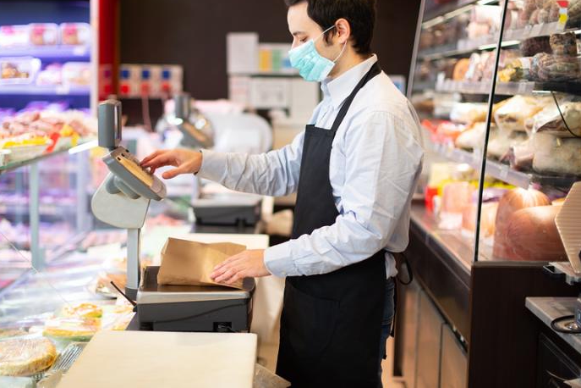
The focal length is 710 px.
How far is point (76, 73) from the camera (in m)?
6.199
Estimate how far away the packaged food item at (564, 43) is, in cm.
248.2
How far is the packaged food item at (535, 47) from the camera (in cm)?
271.1
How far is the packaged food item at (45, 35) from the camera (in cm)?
607.8
